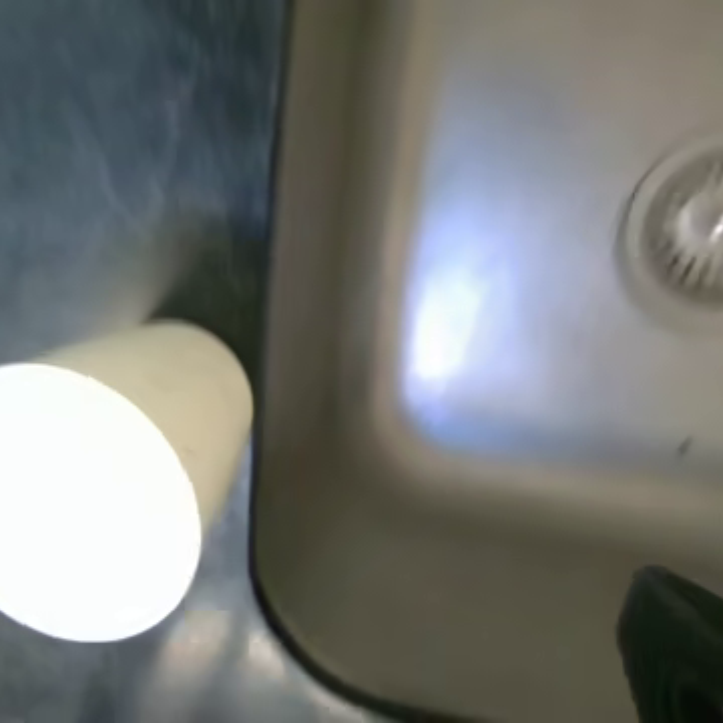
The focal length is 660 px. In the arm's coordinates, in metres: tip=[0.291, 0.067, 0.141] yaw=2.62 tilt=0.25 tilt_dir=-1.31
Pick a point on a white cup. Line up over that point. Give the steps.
White cup: at (83, 442)
Spot straight below the gripper: (384, 341)
Error right in the image ≈ -0.059 m
Error up in the image ≈ -0.003 m
Image right, in the arm's axes = (cos(yaw), sin(yaw)) = (cos(2.62), sin(2.62)) = (-0.867, 0.498)
Image up, in the arm's axes = (-sin(yaw), cos(yaw)) = (-0.498, -0.867)
Move = error right * image right + error up * image up = -0.059 * (-0.867, 0.498) + (-0.003) * (-0.498, -0.867) = (0.053, -0.027) m
Target = tip + move = (0.291, 0.067) + (0.053, -0.027) = (0.344, 0.040) m
Distance to move = sqrt(0.053^2 + (-0.027)^2) = 0.059 m
Lined up before moving (within 0.02 m)? 0.059 >= 0.02, so no
